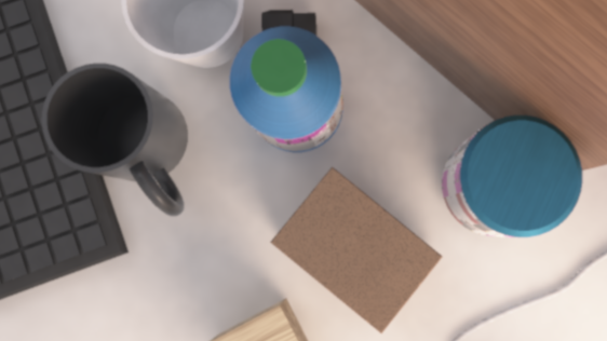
> Looking at this photo, what's the depth of the surface at [436, 40], in centimeters?
52.5
> Which is further off, the mug at pixel [113, 126] or the box at pixel [356, 249]?
mug
> Range to the bottle at pixel [288, 89], in centimeters?
44.5
> The can at pixel [513, 178] is how far from the camera, in centimeters?
47.8
> Using depth, how far is the bottle at pixel [288, 89] from the can at pixel [513, 178], in centimeters?
14.5
> How far is the box at pixel [356, 249] from the mug at pixel [113, 126], in centimeters?
21.0
> How much larger is the depth of the surface at [275, 321] than that of the surface at [591, 140], in centimeters?
7.8
> Between the surface at [528, 148] and the surface at [409, 218], which is at greater depth?
surface at [409, 218]
